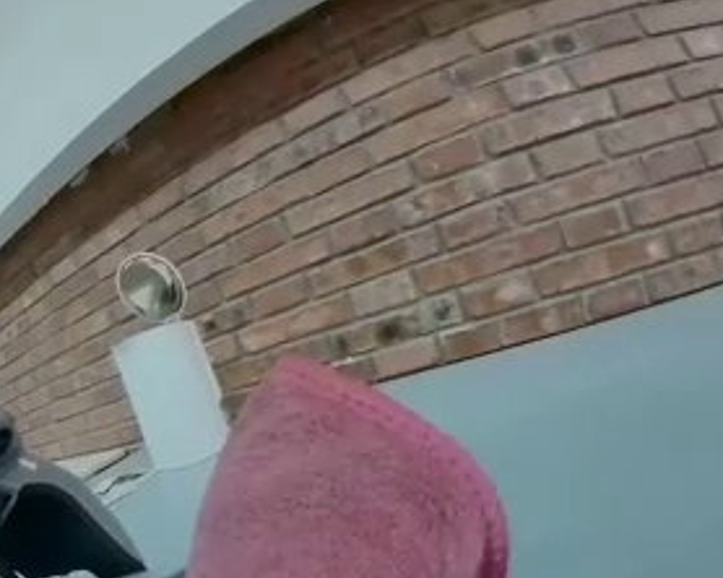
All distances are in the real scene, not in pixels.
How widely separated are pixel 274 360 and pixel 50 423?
2.545 ft

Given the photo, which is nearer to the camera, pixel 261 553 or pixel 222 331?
pixel 261 553

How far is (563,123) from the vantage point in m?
0.630

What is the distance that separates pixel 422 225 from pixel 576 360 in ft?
1.014

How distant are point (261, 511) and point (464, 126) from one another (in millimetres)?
685

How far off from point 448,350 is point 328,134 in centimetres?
41.6

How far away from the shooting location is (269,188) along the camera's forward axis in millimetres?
718

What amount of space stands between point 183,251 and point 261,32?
0.438 m

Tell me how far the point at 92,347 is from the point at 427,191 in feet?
2.708

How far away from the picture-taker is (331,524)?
78mm

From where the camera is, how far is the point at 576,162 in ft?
2.063

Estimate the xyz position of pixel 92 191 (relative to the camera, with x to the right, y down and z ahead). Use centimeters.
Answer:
(-60.9, -26.2, 79.4)

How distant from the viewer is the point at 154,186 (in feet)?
2.499

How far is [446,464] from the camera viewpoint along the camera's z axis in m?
0.093

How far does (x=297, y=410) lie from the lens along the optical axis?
0.098 meters

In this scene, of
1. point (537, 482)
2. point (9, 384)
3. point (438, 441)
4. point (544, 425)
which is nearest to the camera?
point (438, 441)

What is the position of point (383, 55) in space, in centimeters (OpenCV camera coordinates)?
(5.4, -39.8, 67.5)

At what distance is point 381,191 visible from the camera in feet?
2.242

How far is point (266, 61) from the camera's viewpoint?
0.710 m

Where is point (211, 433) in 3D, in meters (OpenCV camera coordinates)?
(-0.217, 0.213, 0.528)

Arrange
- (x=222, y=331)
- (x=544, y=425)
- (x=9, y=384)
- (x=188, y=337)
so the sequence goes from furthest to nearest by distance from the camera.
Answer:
(x=9, y=384), (x=222, y=331), (x=188, y=337), (x=544, y=425)

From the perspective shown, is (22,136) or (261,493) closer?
(261,493)

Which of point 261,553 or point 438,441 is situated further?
point 438,441
